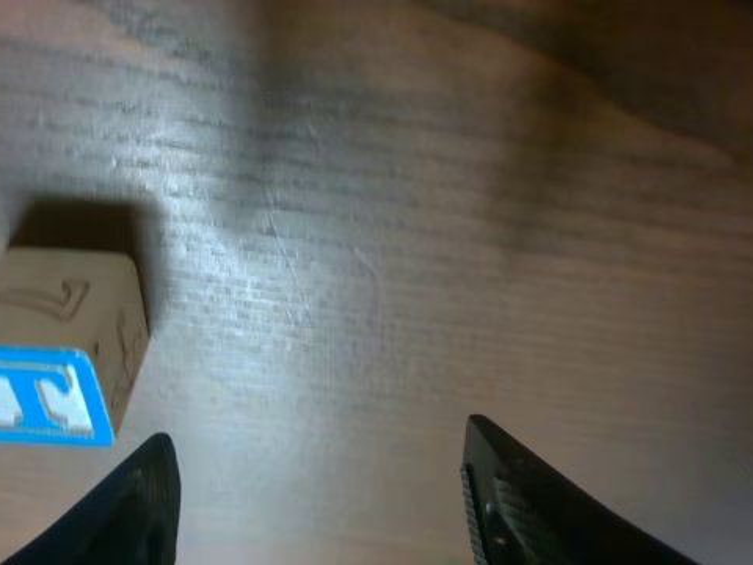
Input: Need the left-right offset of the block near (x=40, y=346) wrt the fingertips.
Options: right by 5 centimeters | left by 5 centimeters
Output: left by 5 centimeters
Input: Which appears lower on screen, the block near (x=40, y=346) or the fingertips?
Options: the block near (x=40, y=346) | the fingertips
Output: the fingertips
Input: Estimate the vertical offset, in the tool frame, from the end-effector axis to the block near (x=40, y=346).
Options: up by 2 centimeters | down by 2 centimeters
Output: up by 2 centimeters
